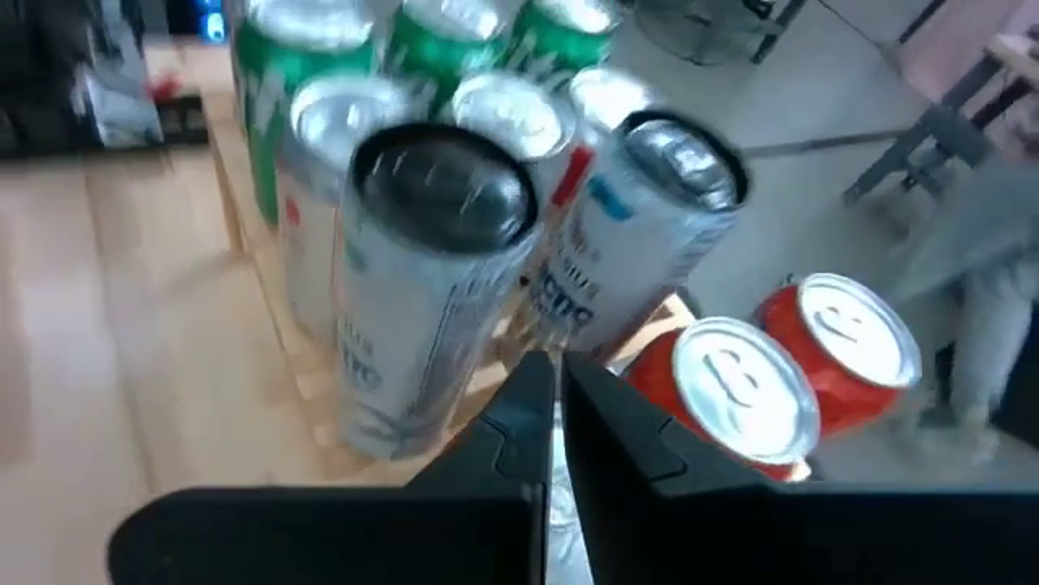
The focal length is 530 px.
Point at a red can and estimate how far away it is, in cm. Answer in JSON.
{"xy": [849, 342], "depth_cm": 20.9}
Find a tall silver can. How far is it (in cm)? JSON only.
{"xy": [344, 106], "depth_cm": 20.4}
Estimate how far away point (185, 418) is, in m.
0.385
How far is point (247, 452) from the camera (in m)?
0.384
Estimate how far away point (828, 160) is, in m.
2.670
